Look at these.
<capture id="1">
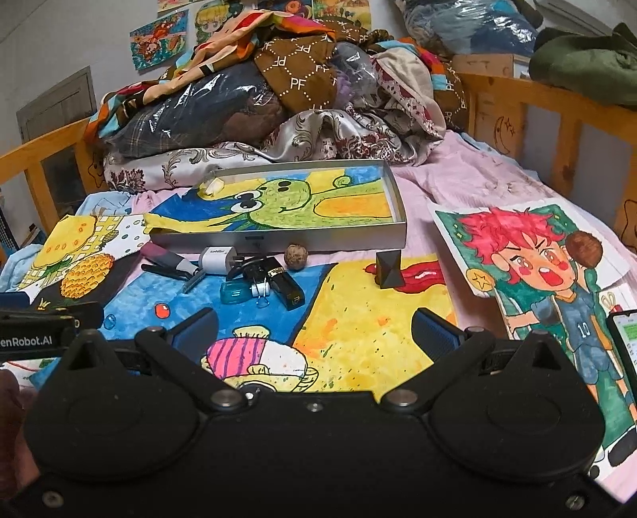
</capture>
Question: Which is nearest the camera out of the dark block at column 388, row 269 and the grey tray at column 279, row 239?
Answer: The dark block is in front.

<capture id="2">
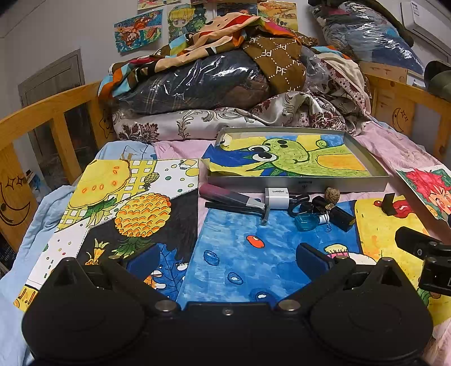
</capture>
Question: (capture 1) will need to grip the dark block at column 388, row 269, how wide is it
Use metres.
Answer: Probably around 0.027 m.

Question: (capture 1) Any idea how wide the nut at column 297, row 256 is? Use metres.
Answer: The nut at column 297, row 256: about 0.027 m.

